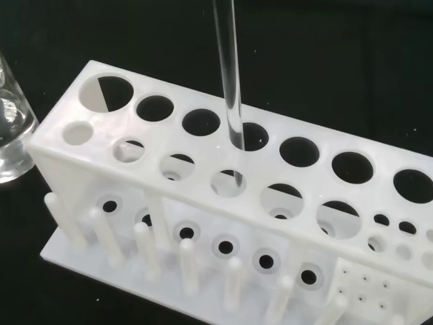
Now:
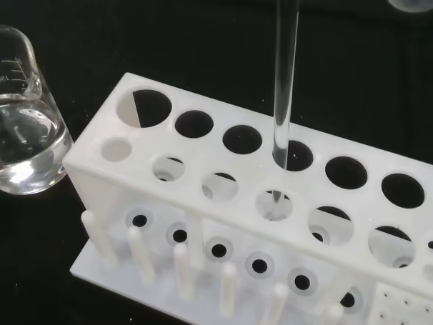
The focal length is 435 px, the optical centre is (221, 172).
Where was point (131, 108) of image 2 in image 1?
[96, 95]
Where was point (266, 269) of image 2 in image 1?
[232, 250]
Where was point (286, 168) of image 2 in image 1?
[243, 148]
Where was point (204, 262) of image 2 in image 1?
[170, 243]
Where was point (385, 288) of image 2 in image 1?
[344, 265]
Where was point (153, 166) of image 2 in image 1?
[114, 149]
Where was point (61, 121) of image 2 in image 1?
[28, 110]
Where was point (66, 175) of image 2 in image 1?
[34, 164]
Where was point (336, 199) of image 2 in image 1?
[288, 177]
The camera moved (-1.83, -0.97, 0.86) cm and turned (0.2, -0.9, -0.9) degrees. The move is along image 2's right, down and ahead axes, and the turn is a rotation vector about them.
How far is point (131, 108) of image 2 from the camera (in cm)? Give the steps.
Same point in image 1: (96, 95)
Lens distortion: small
Without the rotation = (96, 95) rotated by (-0.2, 0.9, 0.9) degrees = (105, 95)
Shift in x = 105 − 131 = -26 px
Pixels from centre = 105 − 221 = -116 px
Depth = (focal length × move right − pixels from centre × move ahead) / shift = (435 × (-1.83) − (-116) × 0.86) / (-26) = (-796.05 − (-99.76)) / (-26) = -696.29 / (-26) = 26.8 cm
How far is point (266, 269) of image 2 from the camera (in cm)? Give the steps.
Same point in image 1: (232, 250)
Lens distortion: small
Without the rotation = (232, 250) rotated by (-0.2, 0.9, 0.9) degrees = (238, 252)
Shift in x = 238 − 266 = -28 px
Pixels from centre = 238 − 221 = 17 px
Depth = (focal length × move right − pixels from centre × move ahead) / shift = (435 × (-1.83) − 17 × 0.86) / (-28) = (-796.05 − 14.62) / (-28) = -810.67 / (-28) = 29.0 cm
